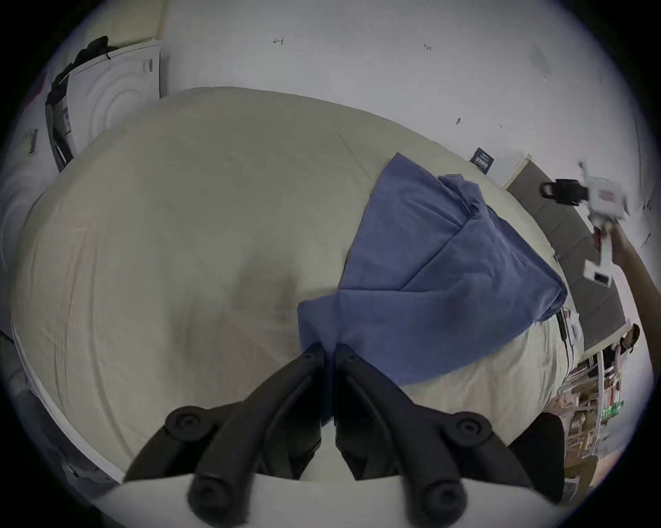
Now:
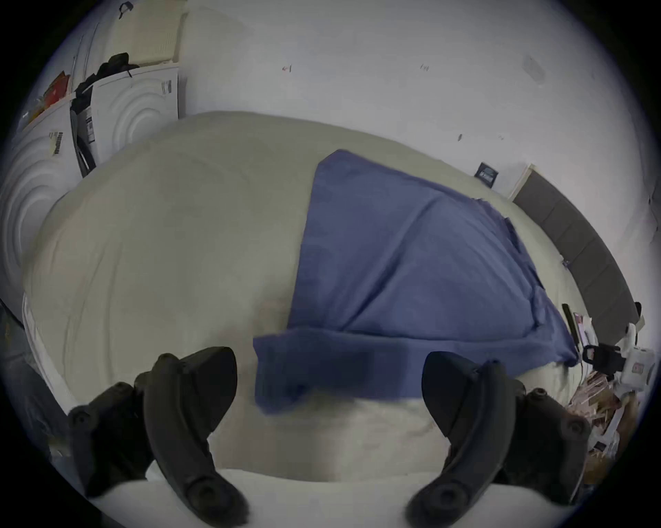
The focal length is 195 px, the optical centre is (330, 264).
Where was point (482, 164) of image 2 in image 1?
[479, 149]
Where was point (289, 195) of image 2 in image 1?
[279, 180]
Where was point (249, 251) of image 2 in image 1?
[234, 252]
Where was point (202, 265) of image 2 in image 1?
[181, 271]
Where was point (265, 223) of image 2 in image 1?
[251, 215]
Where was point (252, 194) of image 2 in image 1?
[237, 180]
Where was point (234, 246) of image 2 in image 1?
[216, 246]
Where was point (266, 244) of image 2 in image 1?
[253, 242]
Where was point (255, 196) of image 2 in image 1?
[240, 182]
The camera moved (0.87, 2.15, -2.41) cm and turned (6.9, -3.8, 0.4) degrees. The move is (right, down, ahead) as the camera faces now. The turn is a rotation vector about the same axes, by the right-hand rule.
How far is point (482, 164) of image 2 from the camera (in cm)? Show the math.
In image 1: (479, 149)
Lens distortion: too large to triangulate
Estimated depth ~ 86.1 cm
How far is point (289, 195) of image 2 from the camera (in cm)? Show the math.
In image 1: (279, 180)
Lens distortion: too large to triangulate
Estimated depth ~ 26.0 cm
